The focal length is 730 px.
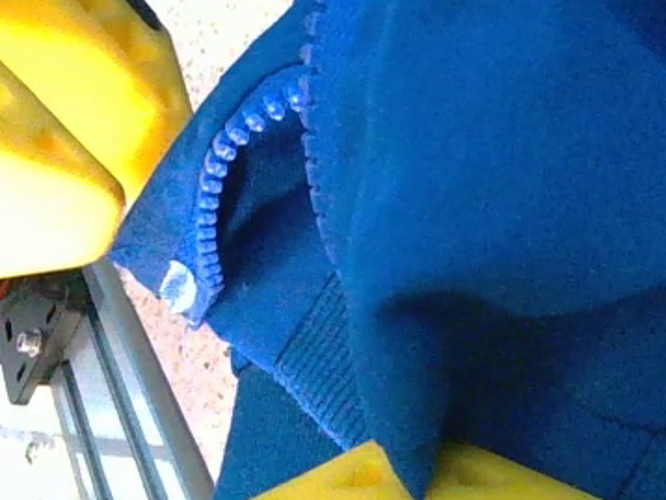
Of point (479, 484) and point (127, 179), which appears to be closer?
point (479, 484)

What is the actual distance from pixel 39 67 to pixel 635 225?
0.381ft

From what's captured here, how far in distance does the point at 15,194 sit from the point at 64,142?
0.01 meters

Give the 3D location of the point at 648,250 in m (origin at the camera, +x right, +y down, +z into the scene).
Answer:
(0.036, 0.000, 0.081)

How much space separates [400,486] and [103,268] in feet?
0.94

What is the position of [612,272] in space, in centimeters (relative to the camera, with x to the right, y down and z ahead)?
(3.2, 0.3, 8.1)

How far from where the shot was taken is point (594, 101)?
83 mm

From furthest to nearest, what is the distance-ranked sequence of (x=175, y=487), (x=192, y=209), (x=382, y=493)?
1. (x=175, y=487)
2. (x=192, y=209)
3. (x=382, y=493)

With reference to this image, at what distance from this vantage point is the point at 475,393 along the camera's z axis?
8.6 cm

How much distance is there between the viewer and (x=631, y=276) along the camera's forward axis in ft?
0.27

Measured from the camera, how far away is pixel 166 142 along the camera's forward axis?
14.3 cm

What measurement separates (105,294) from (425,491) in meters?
0.28

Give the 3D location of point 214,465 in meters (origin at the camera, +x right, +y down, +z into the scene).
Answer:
(-0.038, 0.070, 0.246)

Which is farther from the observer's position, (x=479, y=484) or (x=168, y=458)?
(x=168, y=458)

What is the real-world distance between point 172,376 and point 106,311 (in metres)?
0.07

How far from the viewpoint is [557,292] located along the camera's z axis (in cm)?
8.3

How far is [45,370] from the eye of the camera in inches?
14.05

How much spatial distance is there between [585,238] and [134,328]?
0.831ft

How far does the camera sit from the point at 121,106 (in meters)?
0.14

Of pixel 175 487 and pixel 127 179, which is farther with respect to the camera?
pixel 175 487

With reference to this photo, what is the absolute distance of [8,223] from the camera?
11.2 centimetres

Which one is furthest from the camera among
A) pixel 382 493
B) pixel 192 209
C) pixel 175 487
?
pixel 175 487

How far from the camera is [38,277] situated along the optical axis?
374mm
